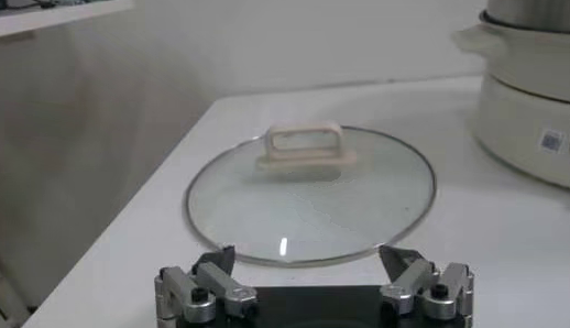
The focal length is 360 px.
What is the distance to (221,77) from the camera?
2.455 feet

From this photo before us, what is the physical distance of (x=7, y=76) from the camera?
0.798 meters

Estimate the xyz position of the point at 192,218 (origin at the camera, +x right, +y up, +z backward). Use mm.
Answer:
(-98, -57, -381)

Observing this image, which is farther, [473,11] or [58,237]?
[58,237]

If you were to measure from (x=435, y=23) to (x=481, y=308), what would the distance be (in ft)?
1.827

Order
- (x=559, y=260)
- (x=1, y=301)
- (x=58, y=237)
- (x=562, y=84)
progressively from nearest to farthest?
(x=559, y=260)
(x=562, y=84)
(x=58, y=237)
(x=1, y=301)

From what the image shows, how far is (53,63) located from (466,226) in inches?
33.08

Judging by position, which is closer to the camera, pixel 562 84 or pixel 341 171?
pixel 562 84

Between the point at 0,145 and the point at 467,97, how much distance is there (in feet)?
3.422

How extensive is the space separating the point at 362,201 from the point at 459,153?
0.513 ft

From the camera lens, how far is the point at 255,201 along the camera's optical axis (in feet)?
1.297

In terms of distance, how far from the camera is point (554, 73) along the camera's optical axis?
0.318 m

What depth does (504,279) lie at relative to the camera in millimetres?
269

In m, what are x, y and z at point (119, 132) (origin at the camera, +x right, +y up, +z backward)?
(-0.382, 0.072, -0.835)

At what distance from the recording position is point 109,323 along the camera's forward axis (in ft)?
0.910

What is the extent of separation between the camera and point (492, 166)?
40.4cm

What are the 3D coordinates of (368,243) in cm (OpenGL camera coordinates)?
(7.3, -7.0, -31.6)

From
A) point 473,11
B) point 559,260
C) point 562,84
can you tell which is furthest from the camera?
point 473,11

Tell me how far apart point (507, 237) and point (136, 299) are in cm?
31.8

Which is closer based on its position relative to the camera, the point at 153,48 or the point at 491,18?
the point at 491,18

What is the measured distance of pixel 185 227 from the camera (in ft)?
1.229

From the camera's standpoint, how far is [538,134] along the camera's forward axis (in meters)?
0.345
